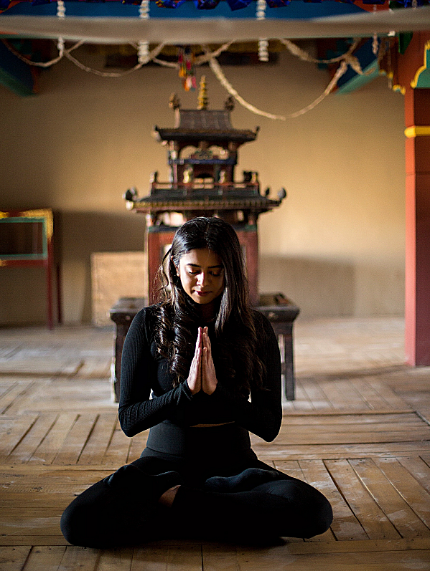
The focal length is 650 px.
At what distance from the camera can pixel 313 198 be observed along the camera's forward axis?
21.8 ft

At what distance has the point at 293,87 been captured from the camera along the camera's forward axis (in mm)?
6520

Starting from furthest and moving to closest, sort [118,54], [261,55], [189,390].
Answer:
[118,54]
[261,55]
[189,390]

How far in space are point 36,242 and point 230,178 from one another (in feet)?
10.4

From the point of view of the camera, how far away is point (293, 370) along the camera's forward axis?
11.7ft

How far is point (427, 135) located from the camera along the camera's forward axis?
4.25m

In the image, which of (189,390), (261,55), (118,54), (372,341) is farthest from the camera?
(118,54)

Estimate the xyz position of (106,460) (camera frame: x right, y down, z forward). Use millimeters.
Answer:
(-441, 713, 2637)

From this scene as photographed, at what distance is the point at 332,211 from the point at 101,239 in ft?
7.77

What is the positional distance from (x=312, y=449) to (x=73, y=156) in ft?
15.0

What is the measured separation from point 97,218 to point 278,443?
4.15 meters

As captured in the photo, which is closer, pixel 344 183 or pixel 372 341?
pixel 372 341

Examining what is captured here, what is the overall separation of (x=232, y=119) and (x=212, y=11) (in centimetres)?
228

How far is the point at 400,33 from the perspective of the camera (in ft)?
13.2

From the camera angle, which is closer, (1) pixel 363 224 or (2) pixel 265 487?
(2) pixel 265 487

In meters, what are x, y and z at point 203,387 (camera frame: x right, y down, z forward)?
(-0.03, 0.28, 1.77)

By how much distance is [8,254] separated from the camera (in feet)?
20.7

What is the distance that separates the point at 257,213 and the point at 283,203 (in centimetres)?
298

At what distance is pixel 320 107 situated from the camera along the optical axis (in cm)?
656

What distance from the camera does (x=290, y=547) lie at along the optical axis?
187cm

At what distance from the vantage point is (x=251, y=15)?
4258mm

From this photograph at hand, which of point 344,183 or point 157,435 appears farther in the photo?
point 344,183

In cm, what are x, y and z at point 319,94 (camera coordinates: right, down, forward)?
(105, -192, 653)
